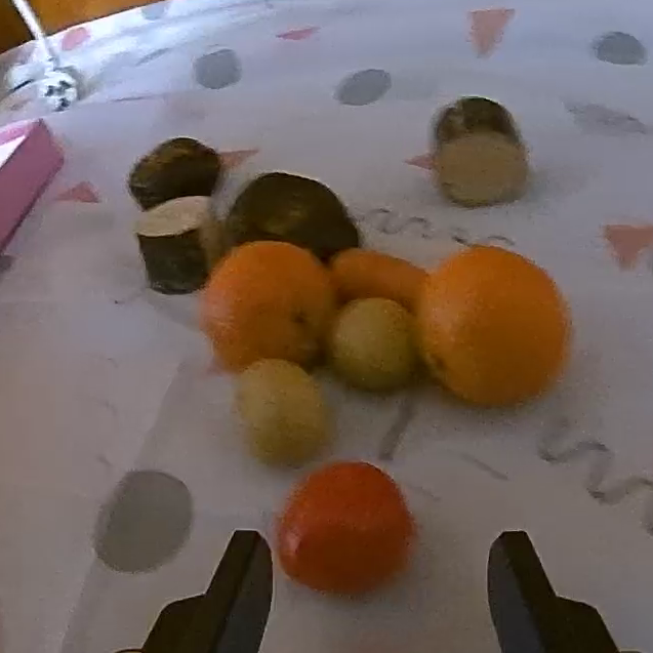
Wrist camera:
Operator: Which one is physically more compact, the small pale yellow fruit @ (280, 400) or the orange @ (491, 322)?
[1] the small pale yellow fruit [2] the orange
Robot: 1
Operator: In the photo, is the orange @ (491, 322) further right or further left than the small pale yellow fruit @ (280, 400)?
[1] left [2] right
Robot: 2
